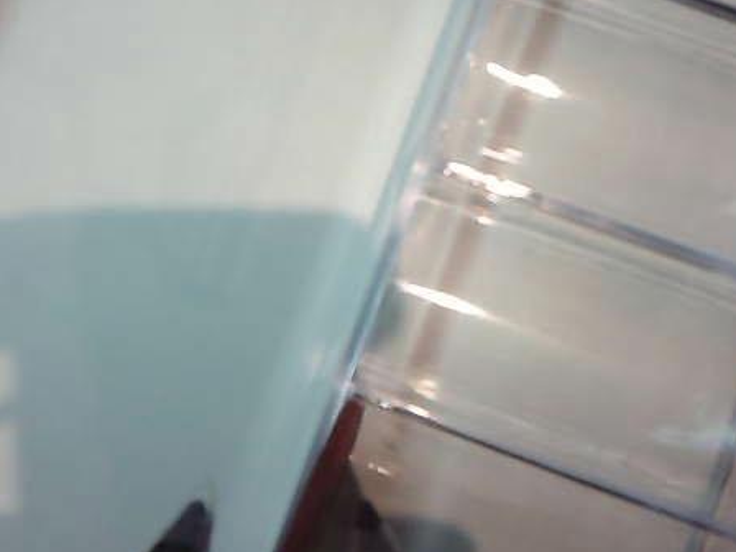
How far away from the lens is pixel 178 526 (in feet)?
0.29

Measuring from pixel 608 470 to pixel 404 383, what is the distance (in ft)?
0.13

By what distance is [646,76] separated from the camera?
137mm

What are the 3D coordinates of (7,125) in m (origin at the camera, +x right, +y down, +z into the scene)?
(-0.068, -0.028, 0.138)

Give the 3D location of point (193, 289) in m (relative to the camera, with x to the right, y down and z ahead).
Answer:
(-0.033, 0.003, 0.138)

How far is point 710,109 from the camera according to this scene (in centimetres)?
13.7

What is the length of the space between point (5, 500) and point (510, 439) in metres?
0.09

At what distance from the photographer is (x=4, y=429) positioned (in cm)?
14.0

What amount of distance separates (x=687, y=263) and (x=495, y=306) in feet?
0.12

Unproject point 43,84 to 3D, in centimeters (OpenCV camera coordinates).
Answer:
(-6.1, -3.6, 13.8)

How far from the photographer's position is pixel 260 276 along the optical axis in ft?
0.45

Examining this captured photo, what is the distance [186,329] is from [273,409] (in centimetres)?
2.2

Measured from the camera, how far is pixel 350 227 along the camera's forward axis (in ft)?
0.45

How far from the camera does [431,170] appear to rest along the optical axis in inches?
5.41

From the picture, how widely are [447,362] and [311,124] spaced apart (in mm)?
51

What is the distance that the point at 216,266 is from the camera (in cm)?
13.8

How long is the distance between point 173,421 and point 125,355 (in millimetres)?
15

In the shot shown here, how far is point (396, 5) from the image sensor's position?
0.449 feet
